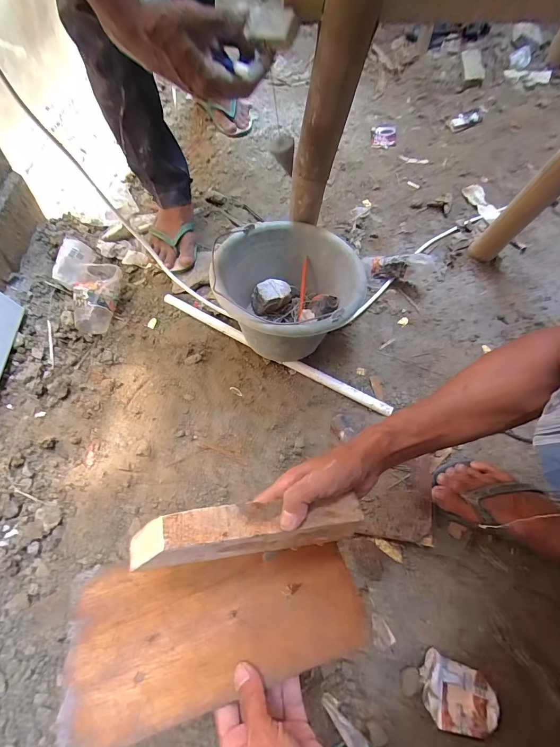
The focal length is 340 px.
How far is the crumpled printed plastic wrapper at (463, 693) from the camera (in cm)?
44.7
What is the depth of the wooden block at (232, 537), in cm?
34.4
